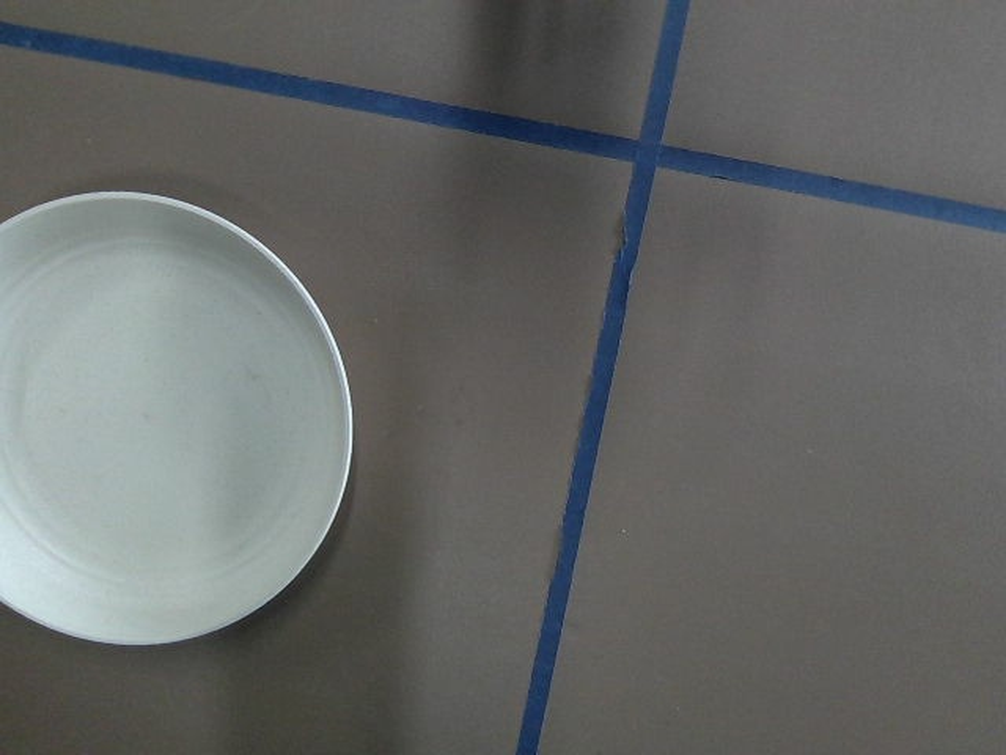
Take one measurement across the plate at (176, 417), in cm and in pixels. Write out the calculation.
Actual size ≈ 20.2 cm
Edge pixels: (176, 202), (176, 640)
Size in the image = 640 − 202 = 438 px
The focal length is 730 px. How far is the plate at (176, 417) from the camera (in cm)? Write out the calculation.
Depth = focal length × actual size ÷ size in the image = 730 × 20.2 ÷ 438 = 33.7 cm
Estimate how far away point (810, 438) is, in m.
0.345
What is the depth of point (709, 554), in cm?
35.1
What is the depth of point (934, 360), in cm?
34.1
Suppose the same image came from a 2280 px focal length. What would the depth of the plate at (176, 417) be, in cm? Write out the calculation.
Depth = focal length × actual size ÷ size in the image = 2280 × 20.2 ÷ 438 = 105.2 cm
